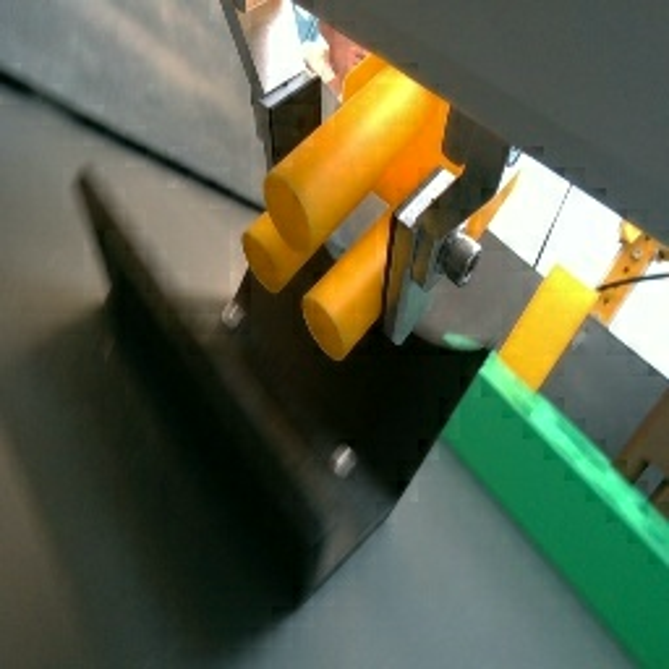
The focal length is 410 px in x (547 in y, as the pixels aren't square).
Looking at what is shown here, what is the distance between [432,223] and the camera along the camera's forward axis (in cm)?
10.3

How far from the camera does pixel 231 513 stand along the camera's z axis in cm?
12.8

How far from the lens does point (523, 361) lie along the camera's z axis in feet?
1.460

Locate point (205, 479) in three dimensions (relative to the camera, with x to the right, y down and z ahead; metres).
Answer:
(-0.039, 0.035, 0.132)

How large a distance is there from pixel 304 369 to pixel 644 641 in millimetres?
245

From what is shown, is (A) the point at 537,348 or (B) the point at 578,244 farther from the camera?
(B) the point at 578,244

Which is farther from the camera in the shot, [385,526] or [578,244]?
[578,244]

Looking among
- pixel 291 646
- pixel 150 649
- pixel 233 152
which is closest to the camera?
pixel 150 649

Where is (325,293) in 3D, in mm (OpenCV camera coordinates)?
(0, -9, 121)

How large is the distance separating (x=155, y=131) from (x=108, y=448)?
281 mm

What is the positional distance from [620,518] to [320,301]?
25.0 cm

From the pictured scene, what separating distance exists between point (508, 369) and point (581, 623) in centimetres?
22.3

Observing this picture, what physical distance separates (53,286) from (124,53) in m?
0.238

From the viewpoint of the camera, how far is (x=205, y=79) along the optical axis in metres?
0.401

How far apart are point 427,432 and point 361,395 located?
0.032 meters

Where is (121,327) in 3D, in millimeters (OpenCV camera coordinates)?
(-78, -2, 153)

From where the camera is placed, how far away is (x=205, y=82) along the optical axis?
40.1cm

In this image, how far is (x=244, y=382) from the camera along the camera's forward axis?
0.172 m

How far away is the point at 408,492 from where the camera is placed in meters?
0.216

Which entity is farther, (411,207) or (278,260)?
(278,260)

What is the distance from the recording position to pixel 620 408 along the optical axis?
49.8 cm

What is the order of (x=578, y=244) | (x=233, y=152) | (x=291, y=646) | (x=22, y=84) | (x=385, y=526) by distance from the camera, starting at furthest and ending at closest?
(x=578, y=244)
(x=233, y=152)
(x=22, y=84)
(x=385, y=526)
(x=291, y=646)

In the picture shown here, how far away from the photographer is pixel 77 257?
0.172 meters
